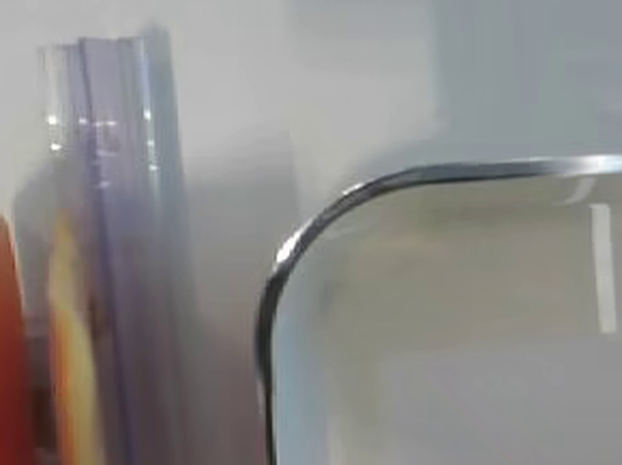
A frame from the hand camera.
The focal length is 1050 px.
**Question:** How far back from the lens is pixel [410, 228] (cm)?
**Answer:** 19.4

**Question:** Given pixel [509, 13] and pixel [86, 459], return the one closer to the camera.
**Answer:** pixel [86, 459]

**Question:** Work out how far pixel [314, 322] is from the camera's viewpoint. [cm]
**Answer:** 19.7

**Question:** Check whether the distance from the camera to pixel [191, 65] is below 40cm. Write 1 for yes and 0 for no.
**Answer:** 1

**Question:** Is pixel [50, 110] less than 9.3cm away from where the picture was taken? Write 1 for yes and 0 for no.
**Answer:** 0

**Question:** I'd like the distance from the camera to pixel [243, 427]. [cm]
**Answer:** 20.0

